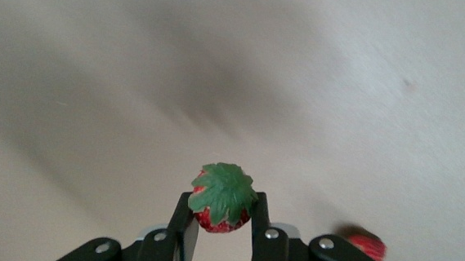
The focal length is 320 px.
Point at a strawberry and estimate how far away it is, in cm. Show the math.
Pixel: (221, 199)
Endpoints: (222, 163), (222, 232)
Apparent size = 232 - 163 = 69 px
Actual size ≈ 3.1 cm
Depth = focal length · actual size / apparent size = 320 · 3.1 / 69 = 14.4 cm
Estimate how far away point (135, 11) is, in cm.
24.3
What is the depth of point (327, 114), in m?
0.238
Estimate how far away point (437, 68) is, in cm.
22.0
